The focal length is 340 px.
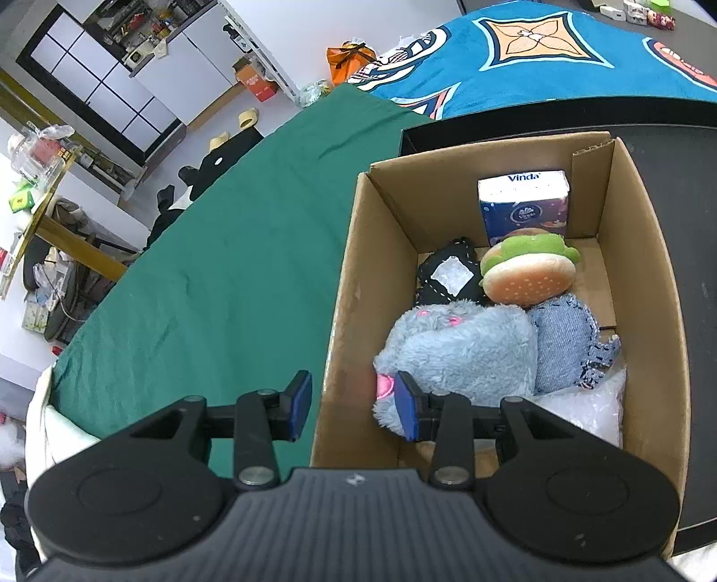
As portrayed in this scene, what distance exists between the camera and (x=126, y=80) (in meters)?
1.808

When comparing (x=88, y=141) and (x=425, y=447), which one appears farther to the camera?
(x=88, y=141)

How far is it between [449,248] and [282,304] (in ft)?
0.558

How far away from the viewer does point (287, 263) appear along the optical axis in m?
0.334

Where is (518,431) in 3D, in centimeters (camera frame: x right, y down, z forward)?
(4.1, 3.4, 7.1)

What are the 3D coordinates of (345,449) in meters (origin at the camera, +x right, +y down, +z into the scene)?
(-0.004, 0.066, 0.136)

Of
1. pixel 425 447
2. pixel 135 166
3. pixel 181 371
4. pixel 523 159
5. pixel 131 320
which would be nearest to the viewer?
pixel 523 159

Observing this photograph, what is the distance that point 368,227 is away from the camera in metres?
0.171

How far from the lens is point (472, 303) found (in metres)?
0.184

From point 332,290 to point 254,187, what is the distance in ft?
0.764

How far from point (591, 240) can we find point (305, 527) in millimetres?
231

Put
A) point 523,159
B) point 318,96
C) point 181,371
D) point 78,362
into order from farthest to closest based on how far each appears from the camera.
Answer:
1. point 318,96
2. point 78,362
3. point 181,371
4. point 523,159

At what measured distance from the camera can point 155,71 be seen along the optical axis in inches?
63.36

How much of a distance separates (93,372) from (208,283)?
14.82 inches

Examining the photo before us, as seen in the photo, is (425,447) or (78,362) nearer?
(425,447)

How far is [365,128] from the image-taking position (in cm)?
37.0

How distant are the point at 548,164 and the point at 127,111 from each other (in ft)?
10.434

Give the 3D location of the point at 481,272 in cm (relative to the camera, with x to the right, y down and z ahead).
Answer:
(7.3, -1.5, 18.1)

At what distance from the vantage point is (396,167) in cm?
17.4

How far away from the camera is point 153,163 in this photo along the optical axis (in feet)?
7.660

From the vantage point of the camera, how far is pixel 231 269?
378 millimetres

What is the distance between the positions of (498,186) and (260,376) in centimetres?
24.8
